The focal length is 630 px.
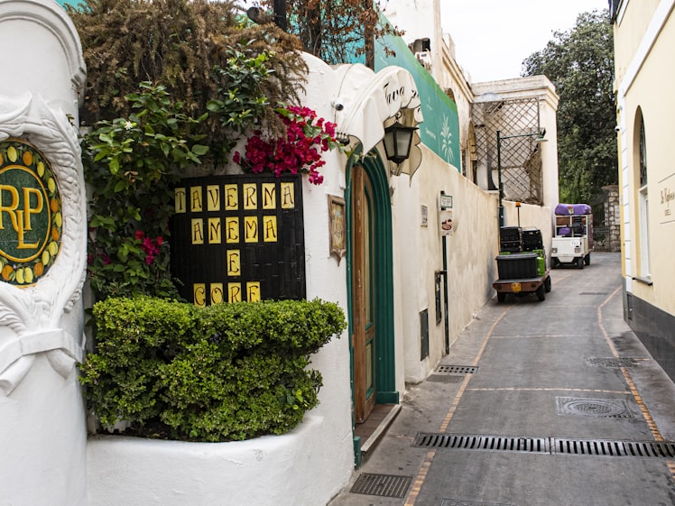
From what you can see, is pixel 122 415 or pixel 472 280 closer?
pixel 122 415

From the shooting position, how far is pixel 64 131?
3826 millimetres

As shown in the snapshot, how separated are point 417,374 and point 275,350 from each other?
16.6 feet

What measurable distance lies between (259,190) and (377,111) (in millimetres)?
1605

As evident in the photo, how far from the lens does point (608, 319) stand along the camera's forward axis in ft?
46.3

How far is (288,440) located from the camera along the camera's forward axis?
13.9ft

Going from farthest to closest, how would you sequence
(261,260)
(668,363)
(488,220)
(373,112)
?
(488,220)
(668,363)
(373,112)
(261,260)

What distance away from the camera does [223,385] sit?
13.7ft

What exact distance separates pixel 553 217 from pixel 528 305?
13729 mm

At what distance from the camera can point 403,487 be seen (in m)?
5.45

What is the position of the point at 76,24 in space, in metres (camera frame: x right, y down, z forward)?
(-1.89, -1.65, 4.53)

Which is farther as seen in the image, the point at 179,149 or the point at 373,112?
the point at 373,112

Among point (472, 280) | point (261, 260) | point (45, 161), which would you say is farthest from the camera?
point (472, 280)

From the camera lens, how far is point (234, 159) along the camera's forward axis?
472 cm

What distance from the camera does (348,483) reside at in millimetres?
5471

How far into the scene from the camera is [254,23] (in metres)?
5.41

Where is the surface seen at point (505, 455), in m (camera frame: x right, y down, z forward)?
(1.63, 1.96, 6.11)

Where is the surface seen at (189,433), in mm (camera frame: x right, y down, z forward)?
(-994, 1209, 4198)

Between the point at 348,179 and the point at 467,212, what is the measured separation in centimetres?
959

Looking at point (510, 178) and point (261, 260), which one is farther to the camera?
point (510, 178)

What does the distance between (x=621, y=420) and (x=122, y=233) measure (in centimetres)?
574

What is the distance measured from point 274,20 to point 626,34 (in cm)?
906

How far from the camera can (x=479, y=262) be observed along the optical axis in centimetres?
1674
